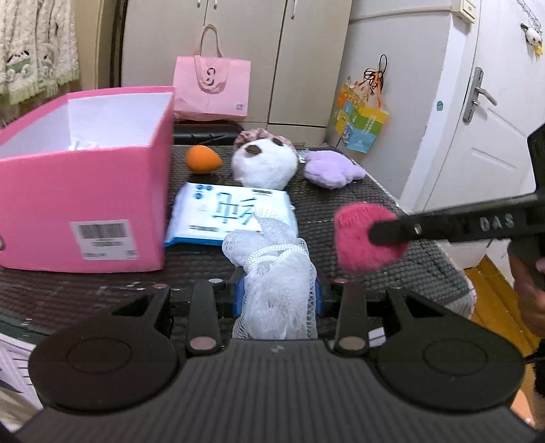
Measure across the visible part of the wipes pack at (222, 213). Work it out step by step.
Physical size ≈ 12.7 cm
Endpoints: (171, 214), (293, 213)
Size in pixels = √((293 - 171)² + (214 - 213)²) = 122 px
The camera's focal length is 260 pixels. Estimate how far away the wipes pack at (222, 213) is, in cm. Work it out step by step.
Distance = focal length · physical size / size in pixels = 260 · 12.7 / 122 = 27.1 cm
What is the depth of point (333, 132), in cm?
127.6
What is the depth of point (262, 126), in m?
1.20
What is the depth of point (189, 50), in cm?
87.8
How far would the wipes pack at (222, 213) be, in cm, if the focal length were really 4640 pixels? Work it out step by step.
Distance = focal length · physical size / size in pixels = 4640 · 12.7 / 122 = 483.0 cm
